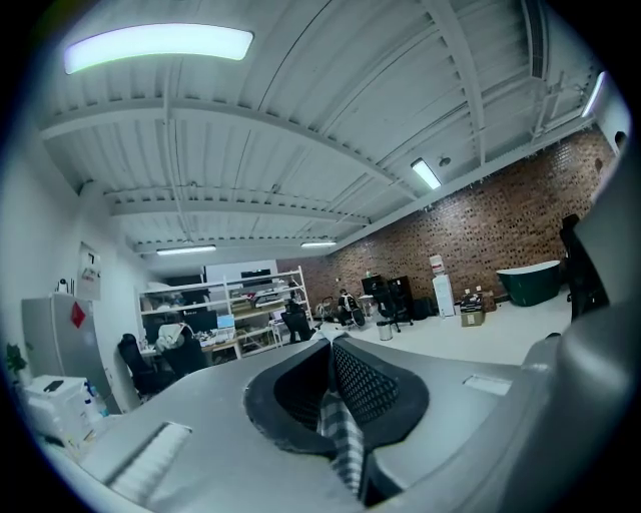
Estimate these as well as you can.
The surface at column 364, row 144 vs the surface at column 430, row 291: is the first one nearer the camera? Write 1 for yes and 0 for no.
1
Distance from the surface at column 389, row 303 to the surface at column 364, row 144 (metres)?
approximately 2.70 m
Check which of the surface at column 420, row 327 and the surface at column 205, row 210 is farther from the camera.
the surface at column 420, row 327
